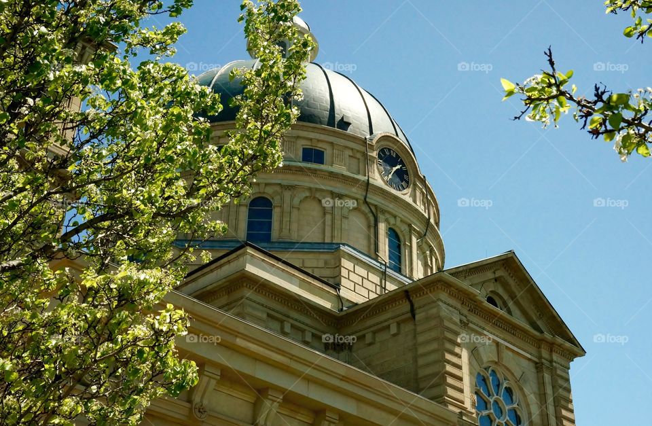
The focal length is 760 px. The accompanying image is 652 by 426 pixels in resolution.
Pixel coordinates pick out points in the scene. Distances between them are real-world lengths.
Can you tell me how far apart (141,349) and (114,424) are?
99cm

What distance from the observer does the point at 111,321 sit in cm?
983

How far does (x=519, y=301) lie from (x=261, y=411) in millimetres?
15654

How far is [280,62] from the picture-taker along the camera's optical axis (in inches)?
496

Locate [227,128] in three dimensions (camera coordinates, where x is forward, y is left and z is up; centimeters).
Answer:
(3662, 474, 410)

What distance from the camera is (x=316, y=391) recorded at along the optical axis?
16.8m

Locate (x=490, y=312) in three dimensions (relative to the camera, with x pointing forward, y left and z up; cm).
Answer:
(2614, -565, -344)

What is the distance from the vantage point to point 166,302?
15422 mm

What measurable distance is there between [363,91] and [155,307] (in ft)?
94.9

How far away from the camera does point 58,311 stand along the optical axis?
965 centimetres

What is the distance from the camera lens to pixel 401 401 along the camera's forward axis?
18.8 m

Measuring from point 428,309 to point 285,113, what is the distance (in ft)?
45.0

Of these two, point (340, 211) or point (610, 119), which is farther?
point (340, 211)

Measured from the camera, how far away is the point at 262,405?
15.9 metres

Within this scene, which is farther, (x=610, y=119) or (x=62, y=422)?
(x=62, y=422)

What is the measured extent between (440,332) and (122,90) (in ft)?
51.4

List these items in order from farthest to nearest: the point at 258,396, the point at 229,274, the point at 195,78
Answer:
the point at 229,274
the point at 258,396
the point at 195,78

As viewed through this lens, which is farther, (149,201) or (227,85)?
(227,85)

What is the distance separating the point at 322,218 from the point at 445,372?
1377 cm

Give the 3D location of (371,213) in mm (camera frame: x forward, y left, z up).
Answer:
(36125, -2183, -32)

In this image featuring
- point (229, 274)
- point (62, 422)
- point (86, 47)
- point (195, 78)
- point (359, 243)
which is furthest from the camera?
point (359, 243)

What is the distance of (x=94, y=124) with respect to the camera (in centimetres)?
1041

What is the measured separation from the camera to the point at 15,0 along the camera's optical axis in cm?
909
